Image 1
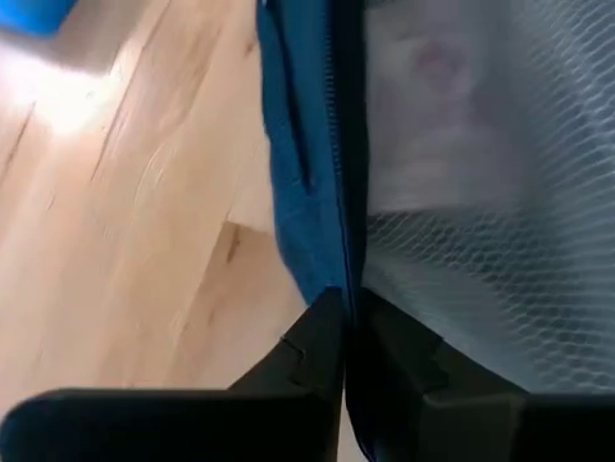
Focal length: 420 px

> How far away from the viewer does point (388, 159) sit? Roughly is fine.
I'd estimate 172 mm.
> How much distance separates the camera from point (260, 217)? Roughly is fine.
The camera is 200 mm from point (260, 217).
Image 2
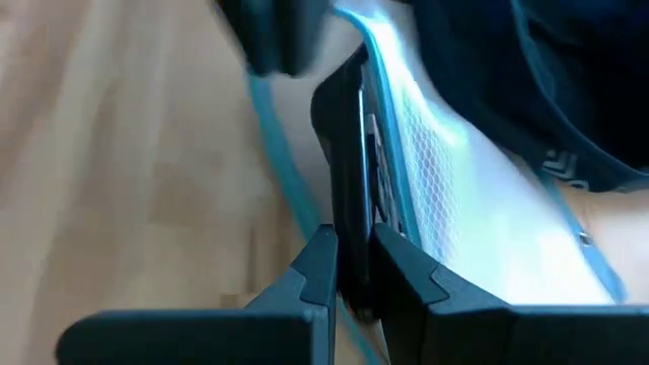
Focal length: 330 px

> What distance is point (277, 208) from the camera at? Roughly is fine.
It's roughly 219 mm from the lens.
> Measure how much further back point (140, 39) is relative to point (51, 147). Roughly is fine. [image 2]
Something like 39 mm.
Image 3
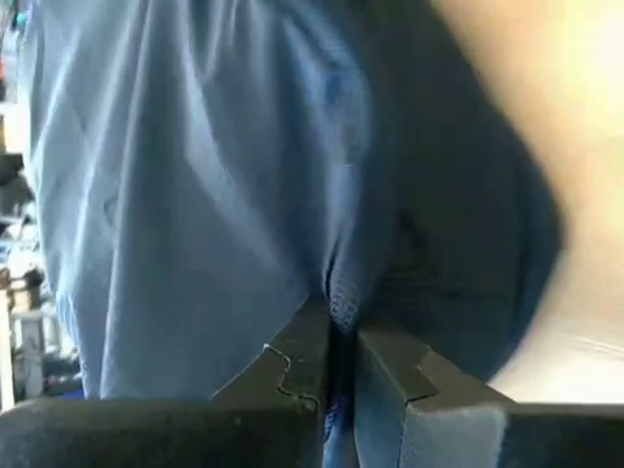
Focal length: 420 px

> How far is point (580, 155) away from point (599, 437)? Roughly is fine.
Just about 106 mm.
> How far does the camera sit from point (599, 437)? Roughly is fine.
It's roughly 35 mm from the lens.
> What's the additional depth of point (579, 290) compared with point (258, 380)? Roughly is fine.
About 61 mm.
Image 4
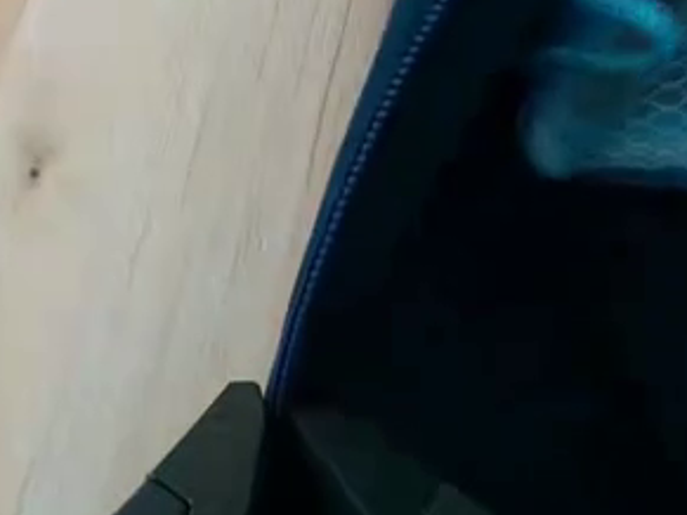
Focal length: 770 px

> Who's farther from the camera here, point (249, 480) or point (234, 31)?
Point (234, 31) sits farther back.
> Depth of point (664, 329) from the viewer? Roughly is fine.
It's about 170 mm away.
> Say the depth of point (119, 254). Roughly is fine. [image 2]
Looks like 183 mm.
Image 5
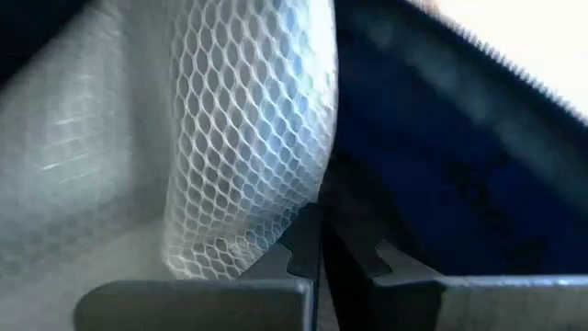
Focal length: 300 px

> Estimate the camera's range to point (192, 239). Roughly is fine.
104 mm from the camera.
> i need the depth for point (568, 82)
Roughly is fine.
The depth is 185 mm.
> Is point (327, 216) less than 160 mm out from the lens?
yes
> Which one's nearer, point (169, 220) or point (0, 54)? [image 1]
Point (169, 220), it seems.
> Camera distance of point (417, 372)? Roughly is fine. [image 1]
Depth: 62 mm.
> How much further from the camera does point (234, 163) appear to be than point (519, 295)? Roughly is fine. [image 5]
The gap is 61 mm.
